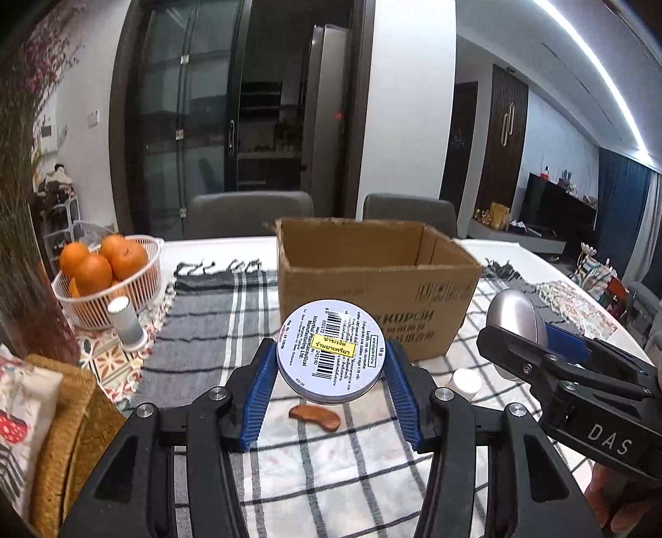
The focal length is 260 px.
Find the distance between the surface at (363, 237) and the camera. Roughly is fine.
0.4 m.
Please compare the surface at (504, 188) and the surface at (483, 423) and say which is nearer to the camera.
The surface at (483, 423).
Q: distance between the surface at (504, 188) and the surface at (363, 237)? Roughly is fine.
3.1 m.
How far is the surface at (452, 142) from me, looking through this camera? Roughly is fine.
2.9 m.
